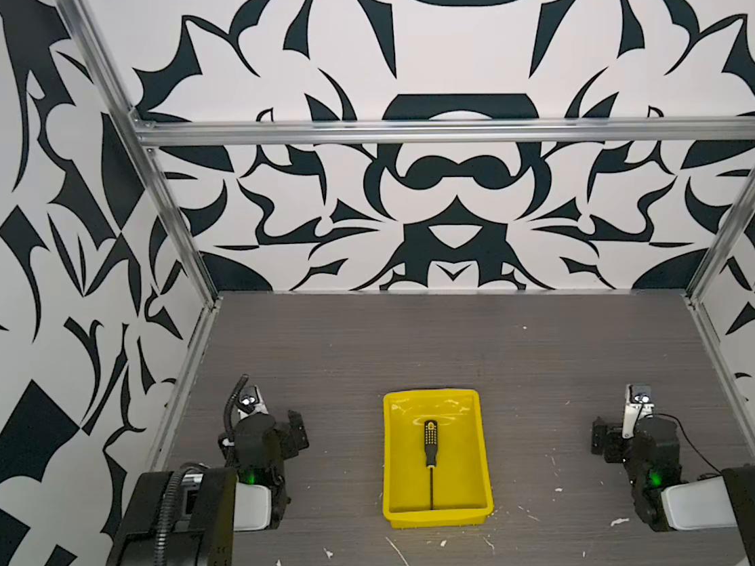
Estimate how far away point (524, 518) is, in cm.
89.1
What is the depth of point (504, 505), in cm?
90.2
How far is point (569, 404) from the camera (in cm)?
104.1
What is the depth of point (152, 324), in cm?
104.7
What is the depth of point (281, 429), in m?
0.773
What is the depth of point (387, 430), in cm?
91.6
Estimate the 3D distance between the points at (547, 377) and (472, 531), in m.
0.365
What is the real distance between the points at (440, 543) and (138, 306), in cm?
73.1
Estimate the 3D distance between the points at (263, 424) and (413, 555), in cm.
33.0
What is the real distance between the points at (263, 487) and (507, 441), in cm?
47.7
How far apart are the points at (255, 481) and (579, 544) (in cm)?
53.6
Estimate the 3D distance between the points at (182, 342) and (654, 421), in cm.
101.1
